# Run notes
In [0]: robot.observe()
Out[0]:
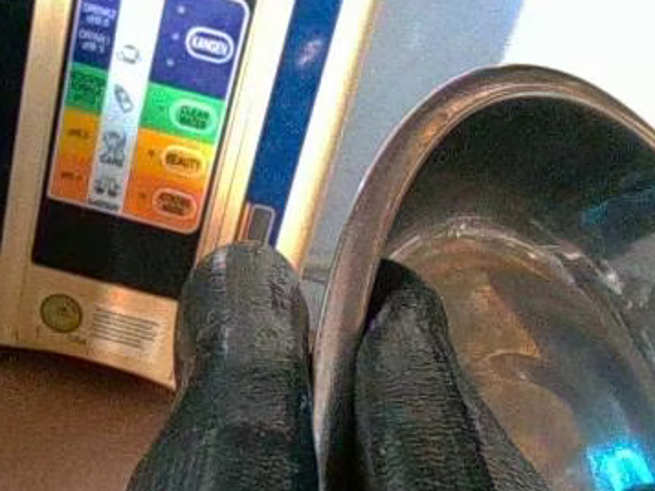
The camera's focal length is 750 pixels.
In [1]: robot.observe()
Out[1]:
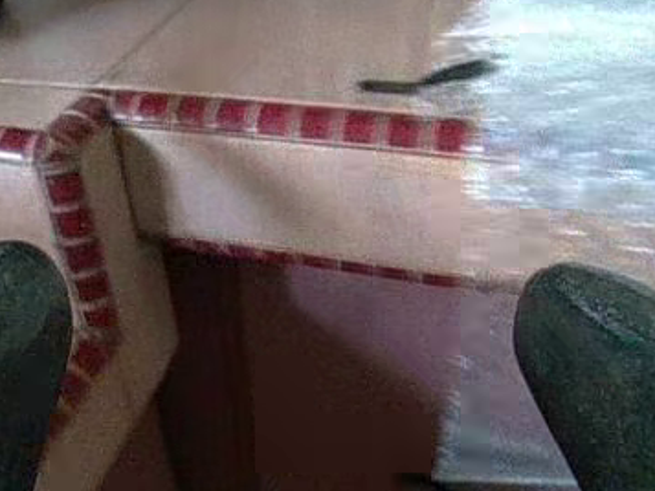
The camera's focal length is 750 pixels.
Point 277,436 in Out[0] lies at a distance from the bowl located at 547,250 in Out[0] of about 13.5 centimeters.
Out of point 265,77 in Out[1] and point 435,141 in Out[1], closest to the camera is point 435,141 in Out[1].
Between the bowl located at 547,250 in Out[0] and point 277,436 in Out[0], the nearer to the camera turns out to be point 277,436 in Out[0].
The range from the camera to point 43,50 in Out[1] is 40.3 centimeters.
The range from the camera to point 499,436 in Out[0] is 6.7 centimeters.
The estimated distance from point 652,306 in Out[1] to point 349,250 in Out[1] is 26.9 centimeters.
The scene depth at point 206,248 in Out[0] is 31.8 centimeters.
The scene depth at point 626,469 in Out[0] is 18.6 centimeters.
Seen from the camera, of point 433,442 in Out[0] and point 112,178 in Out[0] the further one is point 112,178 in Out[0].
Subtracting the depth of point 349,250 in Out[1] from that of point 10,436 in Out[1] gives -28.1 centimeters.
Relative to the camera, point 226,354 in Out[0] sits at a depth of 7.5 centimeters.
